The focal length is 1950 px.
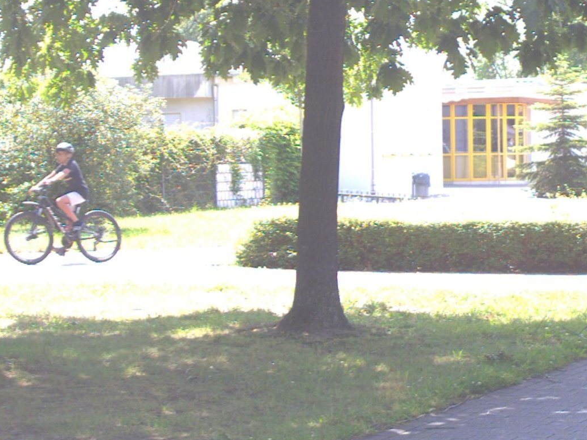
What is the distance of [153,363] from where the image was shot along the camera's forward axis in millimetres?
13912

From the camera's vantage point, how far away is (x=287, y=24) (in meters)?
16.0

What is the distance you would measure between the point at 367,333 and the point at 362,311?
2928mm

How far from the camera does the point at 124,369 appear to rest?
13472mm

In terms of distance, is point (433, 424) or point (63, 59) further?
point (63, 59)

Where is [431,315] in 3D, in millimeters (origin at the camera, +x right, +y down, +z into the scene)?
(1279, 879, 18041)

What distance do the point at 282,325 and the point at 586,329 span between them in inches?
103

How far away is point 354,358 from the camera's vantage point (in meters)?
14.2

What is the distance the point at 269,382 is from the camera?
515 inches

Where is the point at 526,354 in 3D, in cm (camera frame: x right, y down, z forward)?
(173, 99, 1446)

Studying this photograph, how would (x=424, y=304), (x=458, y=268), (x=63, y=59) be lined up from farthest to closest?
(x=458, y=268), (x=424, y=304), (x=63, y=59)

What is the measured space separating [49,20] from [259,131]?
88.6 feet

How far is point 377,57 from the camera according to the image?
16809mm

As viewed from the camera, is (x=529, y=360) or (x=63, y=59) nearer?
(x=529, y=360)

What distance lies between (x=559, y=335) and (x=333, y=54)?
2909 millimetres

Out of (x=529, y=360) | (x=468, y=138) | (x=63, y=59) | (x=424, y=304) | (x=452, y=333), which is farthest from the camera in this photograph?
(x=468, y=138)

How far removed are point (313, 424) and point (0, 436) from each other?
179cm

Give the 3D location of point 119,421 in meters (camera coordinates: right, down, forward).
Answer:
(-1.00, 1.15, 11.25)

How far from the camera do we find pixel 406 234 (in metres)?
23.4

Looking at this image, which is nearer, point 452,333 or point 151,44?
point 452,333

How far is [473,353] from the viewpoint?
1452 centimetres

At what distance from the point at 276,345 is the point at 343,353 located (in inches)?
22.5

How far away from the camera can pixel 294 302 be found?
1935cm
